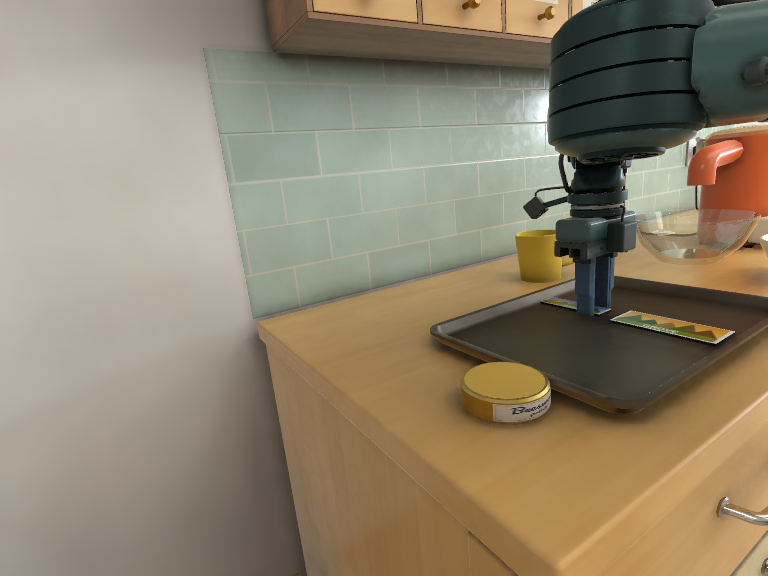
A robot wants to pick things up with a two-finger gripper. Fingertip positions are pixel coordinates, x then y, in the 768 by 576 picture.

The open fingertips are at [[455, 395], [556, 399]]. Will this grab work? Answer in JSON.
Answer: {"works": true}

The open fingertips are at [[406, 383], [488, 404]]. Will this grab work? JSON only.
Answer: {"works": false, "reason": "finger_hits_object"}

